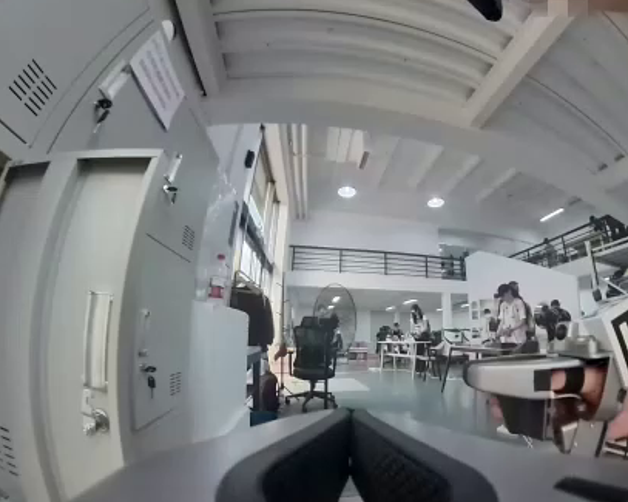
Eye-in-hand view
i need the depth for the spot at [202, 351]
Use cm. 72 cm
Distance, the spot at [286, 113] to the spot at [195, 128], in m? 1.07 m
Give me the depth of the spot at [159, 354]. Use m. 0.53 m
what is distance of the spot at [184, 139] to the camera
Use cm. 66 cm
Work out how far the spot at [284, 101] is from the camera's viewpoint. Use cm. 152 cm
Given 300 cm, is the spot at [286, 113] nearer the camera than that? yes
